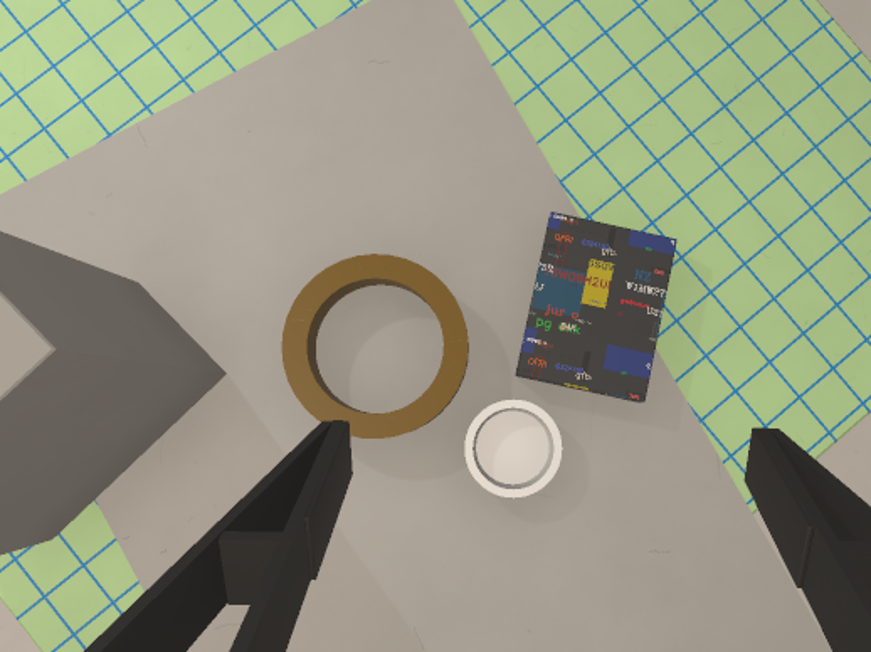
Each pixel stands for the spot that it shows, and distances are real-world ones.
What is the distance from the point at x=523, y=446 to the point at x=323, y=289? ~14.5 cm
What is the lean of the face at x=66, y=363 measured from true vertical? ~0°
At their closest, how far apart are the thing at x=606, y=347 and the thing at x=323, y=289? ~2.9 cm
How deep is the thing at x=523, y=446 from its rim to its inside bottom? ~1.1 cm
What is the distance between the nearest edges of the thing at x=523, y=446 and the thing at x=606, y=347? ~1.3 cm
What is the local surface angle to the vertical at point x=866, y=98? ~90°
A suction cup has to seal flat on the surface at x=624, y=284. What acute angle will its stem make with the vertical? ~0°
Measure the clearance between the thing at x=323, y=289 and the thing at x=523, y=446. ~1.7 cm
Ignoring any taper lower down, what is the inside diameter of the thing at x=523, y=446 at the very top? ~4.6 cm
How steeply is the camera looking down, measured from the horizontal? ~83°
